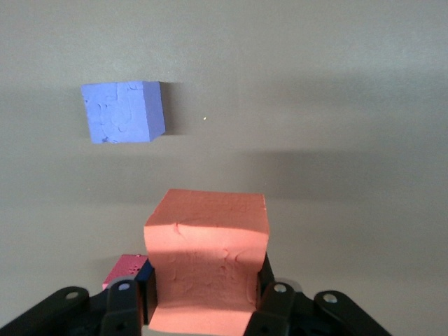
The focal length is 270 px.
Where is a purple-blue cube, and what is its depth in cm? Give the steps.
Pixel: (123, 111)
Edges: (86, 114), (163, 110)
Apparent span = sqrt((163 - 86)^2 + (114 - 110)^2) = 77 px
Actual span ≈ 8.0 cm
Distance = focal length * actual span / apparent span = 270 * 8.0 / 77 = 28.1 cm
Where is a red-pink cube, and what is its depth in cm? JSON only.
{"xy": [124, 269], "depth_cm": 35.9}
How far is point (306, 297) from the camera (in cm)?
11.7
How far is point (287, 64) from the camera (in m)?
0.30
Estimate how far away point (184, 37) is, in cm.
29.3
